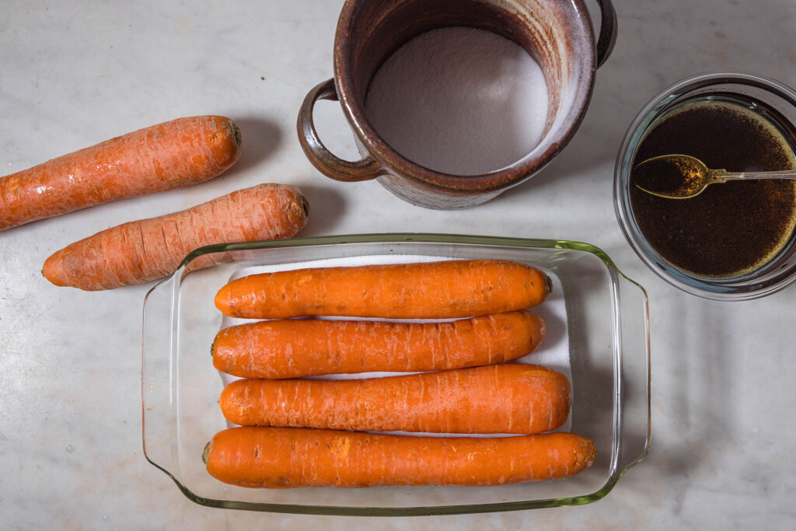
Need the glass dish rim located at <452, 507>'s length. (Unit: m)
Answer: It measures roughly 0.264 m.
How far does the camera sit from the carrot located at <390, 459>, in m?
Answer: That's 0.348 m.
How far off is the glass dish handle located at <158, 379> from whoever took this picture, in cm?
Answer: It's 35.8 cm away.
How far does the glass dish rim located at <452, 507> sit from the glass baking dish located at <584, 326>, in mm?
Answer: That's roughly 119 mm.
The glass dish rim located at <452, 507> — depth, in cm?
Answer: The glass dish rim located at <452, 507> sits about 34.2 cm away.
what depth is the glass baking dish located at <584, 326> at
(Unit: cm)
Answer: Roughly 36.4 cm from the viewpoint.
